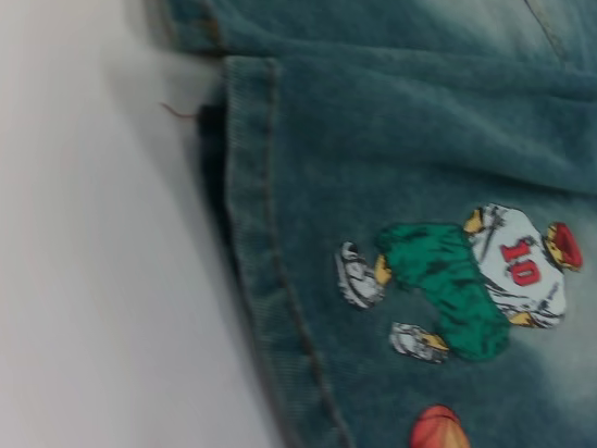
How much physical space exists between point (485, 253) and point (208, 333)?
0.141 meters

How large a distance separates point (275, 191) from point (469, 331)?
0.096 m

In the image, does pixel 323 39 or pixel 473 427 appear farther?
pixel 323 39

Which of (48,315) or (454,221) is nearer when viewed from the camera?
(48,315)

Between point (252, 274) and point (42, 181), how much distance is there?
65 mm

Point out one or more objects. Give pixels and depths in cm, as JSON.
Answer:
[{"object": "hem", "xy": [266, 258], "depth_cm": 20.4}]

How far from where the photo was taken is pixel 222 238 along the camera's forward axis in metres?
0.203

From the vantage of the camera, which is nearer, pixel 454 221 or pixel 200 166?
pixel 200 166

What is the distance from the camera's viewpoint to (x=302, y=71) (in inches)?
8.44

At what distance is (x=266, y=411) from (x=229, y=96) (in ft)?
0.307

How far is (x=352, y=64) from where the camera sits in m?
0.235

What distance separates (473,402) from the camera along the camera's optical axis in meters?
0.237

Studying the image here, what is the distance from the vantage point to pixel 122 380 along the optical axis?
0.546 ft

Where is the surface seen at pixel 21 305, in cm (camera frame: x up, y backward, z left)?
(-2.0, -15.9, 6.7)

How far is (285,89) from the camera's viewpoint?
21.1 centimetres

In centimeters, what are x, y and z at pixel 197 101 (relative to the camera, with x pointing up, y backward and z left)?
(4.1, -22.0, 3.4)

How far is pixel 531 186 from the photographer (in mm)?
324

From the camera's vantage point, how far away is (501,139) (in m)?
0.282
